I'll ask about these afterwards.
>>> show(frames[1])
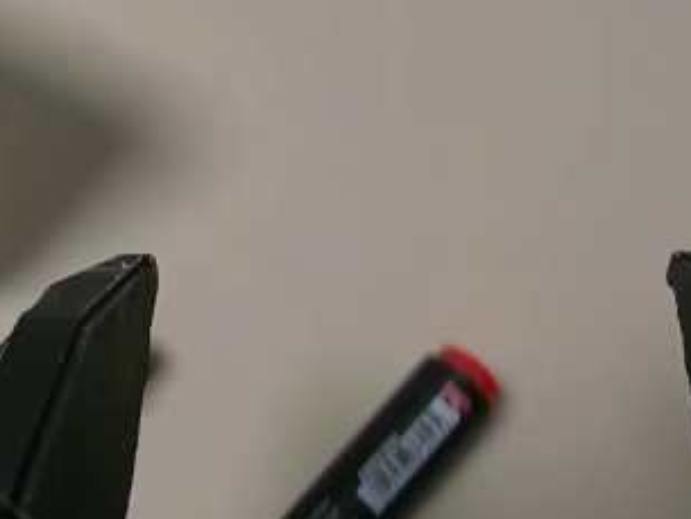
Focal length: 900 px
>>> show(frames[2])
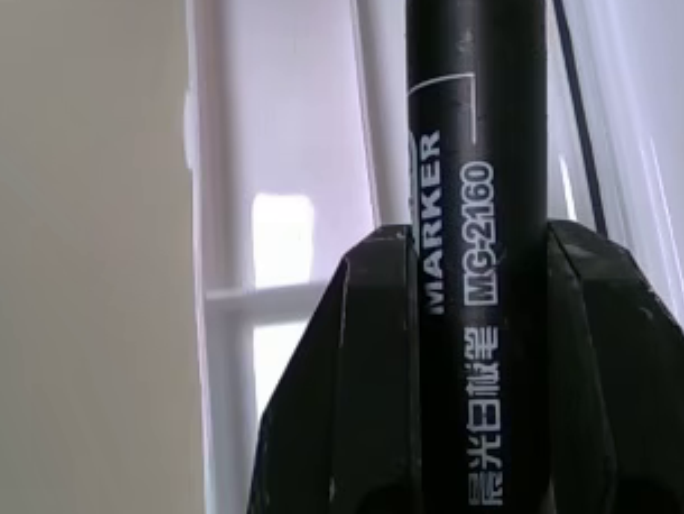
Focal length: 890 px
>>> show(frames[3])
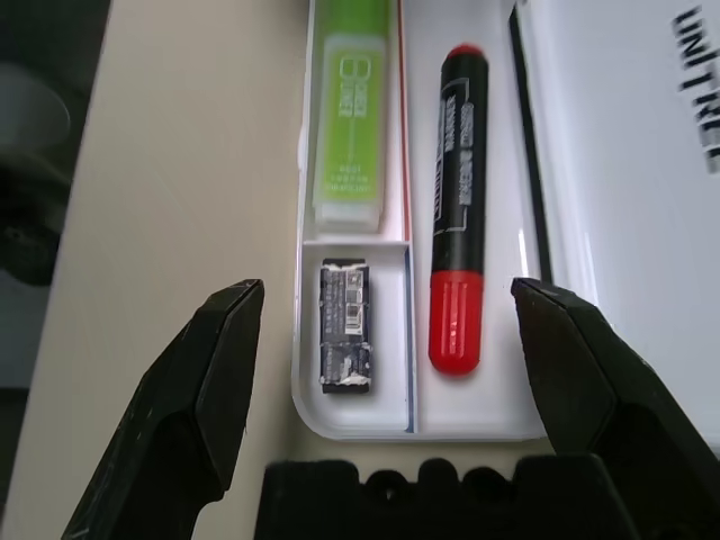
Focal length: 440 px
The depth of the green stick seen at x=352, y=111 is sixteen centimetres.
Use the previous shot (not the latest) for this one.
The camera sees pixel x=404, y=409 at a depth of nine centimetres.
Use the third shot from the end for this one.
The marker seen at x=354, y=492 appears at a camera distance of eighteen centimetres.
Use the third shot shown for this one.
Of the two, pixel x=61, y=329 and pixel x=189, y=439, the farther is pixel x=61, y=329.
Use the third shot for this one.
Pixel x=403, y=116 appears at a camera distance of seventeen centimetres.
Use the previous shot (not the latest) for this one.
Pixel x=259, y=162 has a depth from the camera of nineteen centimetres.
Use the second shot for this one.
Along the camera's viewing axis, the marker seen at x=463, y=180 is eleven centimetres out.
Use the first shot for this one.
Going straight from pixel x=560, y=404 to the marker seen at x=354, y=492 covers five centimetres.
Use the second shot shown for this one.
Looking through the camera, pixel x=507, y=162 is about eleven centimetres away.
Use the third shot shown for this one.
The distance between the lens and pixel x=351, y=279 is fourteen centimetres.
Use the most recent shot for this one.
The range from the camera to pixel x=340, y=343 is fourteen centimetres.
